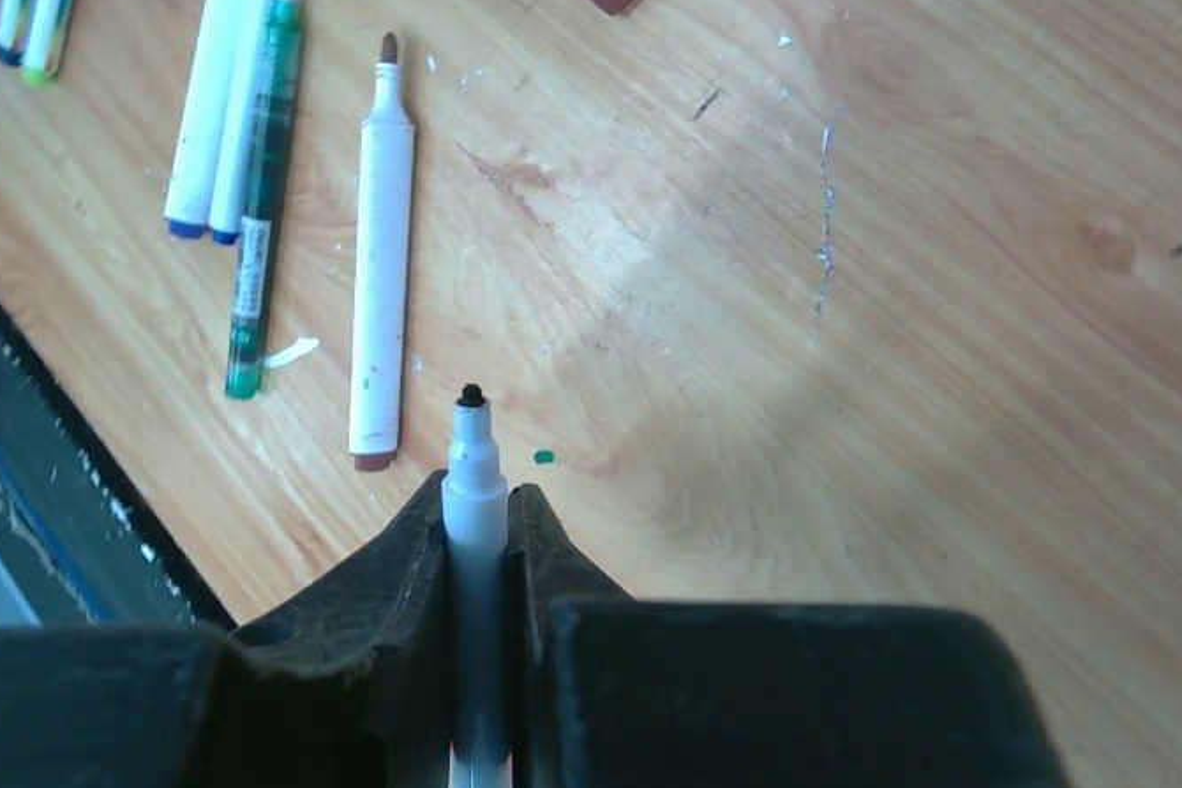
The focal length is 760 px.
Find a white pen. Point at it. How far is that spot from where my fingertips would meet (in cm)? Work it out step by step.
Where the fingertips would meet: at (486, 491), depth: about 14.9 cm
White pen: at (385, 173), depth: about 18.4 cm
Ahead = object depth - fingertip depth = 18.4 - 14.9 = 3.5 cm
Right of the fingertips: about -2.6 cm
Down from the fingertips: about -7.3 cm
Total distance = sqrt(ahead^2 + right^2 + down^2) = sqrt(3.5^2 + (-2.6)^2 + (-7.3)^2) = 8.5 cm
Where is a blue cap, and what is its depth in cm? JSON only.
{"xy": [189, 231], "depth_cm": 23.4}
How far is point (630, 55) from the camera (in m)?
0.15
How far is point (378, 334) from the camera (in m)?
0.20
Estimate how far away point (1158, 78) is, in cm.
11.1
